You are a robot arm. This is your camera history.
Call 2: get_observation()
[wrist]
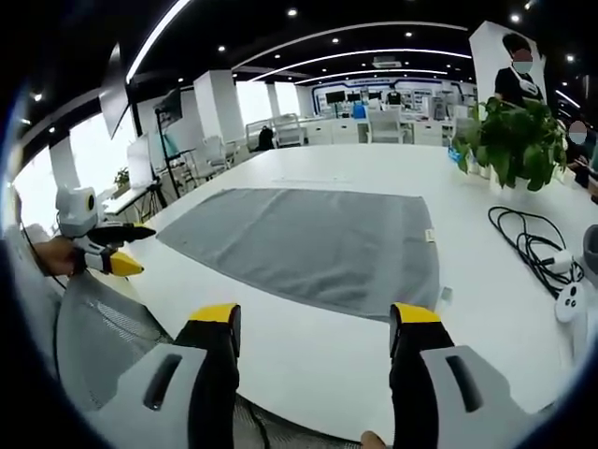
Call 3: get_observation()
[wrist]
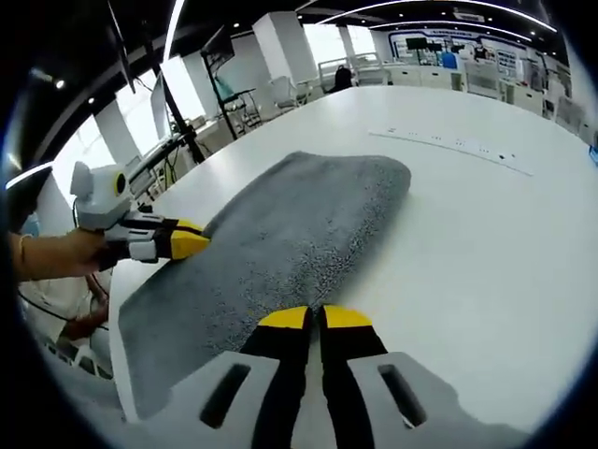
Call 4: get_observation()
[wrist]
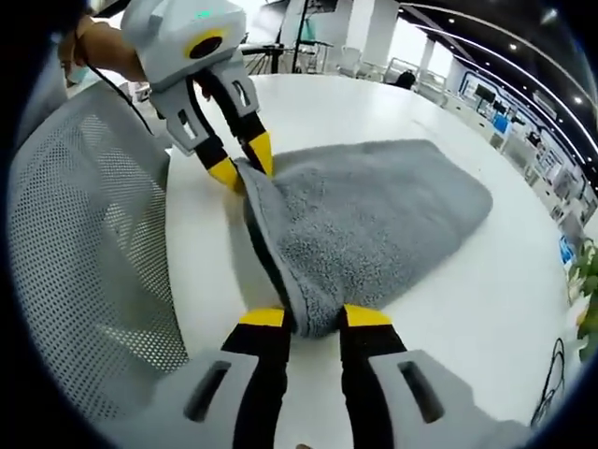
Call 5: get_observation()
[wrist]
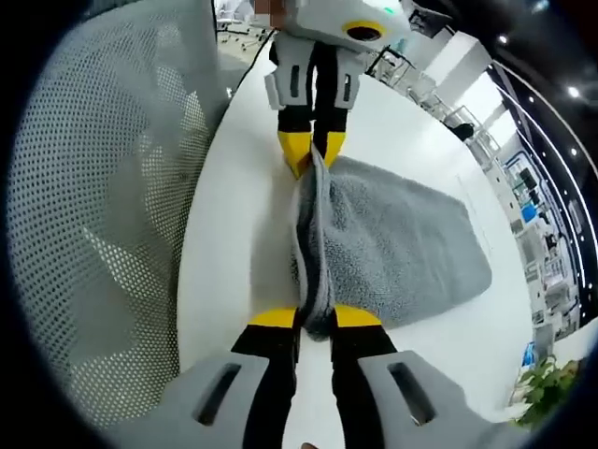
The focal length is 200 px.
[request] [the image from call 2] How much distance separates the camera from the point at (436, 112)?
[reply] 2445mm from the camera.
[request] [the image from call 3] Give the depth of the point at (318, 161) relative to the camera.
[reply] I'd say 222mm.
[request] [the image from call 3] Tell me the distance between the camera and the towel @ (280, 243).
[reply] Close to 156mm.
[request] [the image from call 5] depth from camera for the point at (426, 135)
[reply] It's roughly 482mm from the lens.
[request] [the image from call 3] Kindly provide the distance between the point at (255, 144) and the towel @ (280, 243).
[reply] Looks like 398mm.
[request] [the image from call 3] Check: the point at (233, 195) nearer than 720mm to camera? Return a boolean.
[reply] True
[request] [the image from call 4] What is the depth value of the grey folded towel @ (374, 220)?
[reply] It's roughly 168mm from the lens.
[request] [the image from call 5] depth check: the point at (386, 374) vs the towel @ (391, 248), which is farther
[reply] The towel @ (391, 248) is the more distant one.
